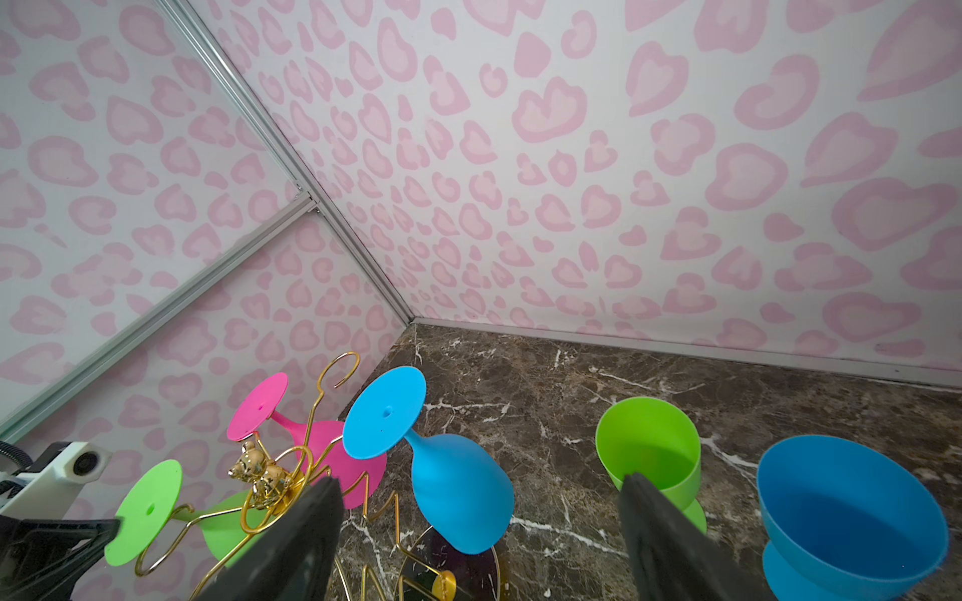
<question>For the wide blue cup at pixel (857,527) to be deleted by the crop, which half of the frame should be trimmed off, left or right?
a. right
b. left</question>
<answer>a. right</answer>
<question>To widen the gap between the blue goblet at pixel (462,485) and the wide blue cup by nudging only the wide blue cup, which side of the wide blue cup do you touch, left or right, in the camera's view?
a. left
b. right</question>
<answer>a. left</answer>
